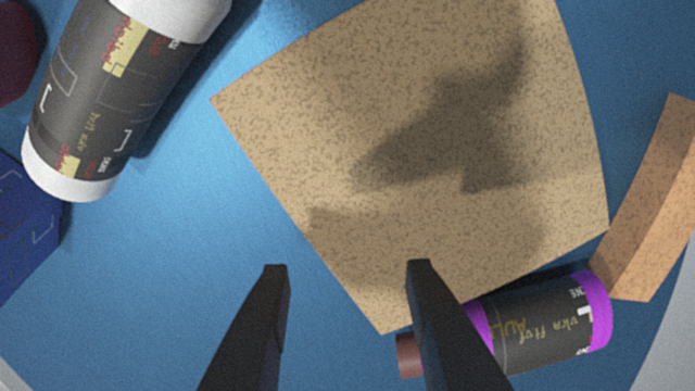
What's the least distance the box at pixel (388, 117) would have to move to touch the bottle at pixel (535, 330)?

0.7 cm

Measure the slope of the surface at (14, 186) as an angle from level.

90 degrees

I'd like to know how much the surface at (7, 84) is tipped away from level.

85 degrees

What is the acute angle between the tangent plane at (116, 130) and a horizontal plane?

56 degrees

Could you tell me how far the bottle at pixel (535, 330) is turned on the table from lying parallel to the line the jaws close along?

11 degrees

